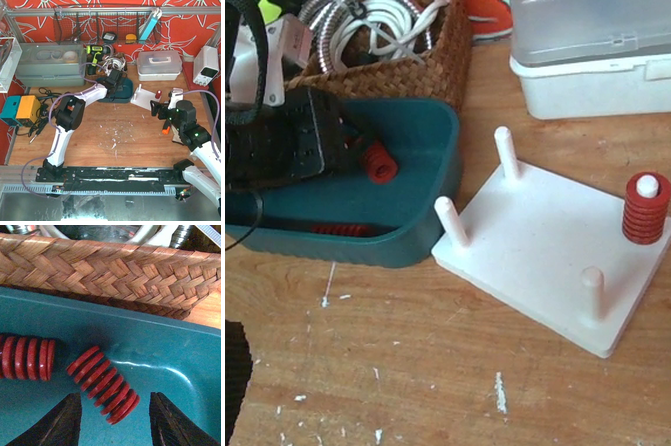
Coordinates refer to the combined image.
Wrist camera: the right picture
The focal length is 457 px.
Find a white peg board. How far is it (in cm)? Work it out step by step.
Position in the image: (555, 255)
Opposite edges: (482, 186), (651, 279)
Size in the image = sqrt((651 - 482)^2 + (279 - 186)^2) = 193 px
Actual size ≈ 16.0 cm
Distance from the camera = focal length * actual size / size in the image = 457 * 16.0 / 193 = 37.9 cm
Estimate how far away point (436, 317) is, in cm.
36.3
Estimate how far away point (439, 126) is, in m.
0.44
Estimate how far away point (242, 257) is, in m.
0.45
